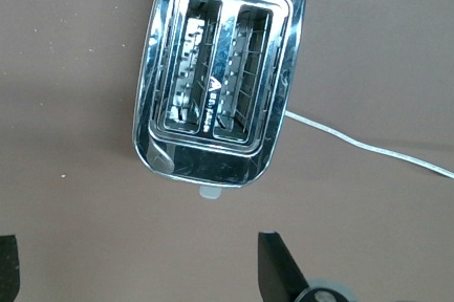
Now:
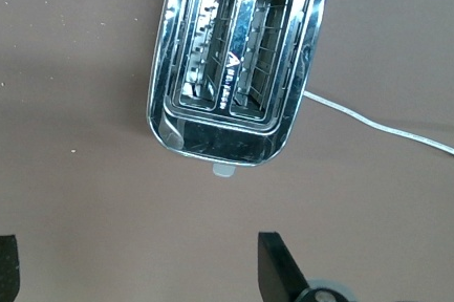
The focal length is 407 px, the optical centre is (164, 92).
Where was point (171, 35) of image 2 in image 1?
[155, 61]
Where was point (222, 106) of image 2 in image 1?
[206, 129]
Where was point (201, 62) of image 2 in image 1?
[186, 86]
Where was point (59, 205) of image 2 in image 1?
[49, 230]
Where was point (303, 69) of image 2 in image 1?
[283, 92]
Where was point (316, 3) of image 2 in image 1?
[293, 28]
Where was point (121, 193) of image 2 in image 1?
[110, 217]
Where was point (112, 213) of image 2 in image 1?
[102, 238]
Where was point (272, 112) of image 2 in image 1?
[254, 134]
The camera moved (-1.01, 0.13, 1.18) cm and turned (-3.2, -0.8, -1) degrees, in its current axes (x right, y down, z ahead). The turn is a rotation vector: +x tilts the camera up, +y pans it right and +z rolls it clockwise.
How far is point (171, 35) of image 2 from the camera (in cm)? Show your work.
In image 1: (155, 61)
Lens distortion: small
Without the rotation = (155, 61) rotated by (3.2, 0.8, 1) degrees = (161, 38)
Disparity in x = 161 − 171 = -10 px
Pixels from centre = 161 − 164 = -3 px
Depth = (focal length × move right − pixels from centre × move ahead) ÷ disparity = (407 × (-1.01) − (-3) × 1.18) ÷ (-10) = (-411.07 − (-3.54)) ÷ (-10) = -407.53 ÷ (-10) = 40.8 cm
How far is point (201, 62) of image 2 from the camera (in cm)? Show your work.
In image 1: (186, 86)
Lens distortion: small
Without the rotation = (186, 86) rotated by (3.2, 0.8, 1) degrees = (192, 64)
Disparity in x = 192 − 201 = -9 px, too small to triangulate
Depth ≈ 49.8 cm
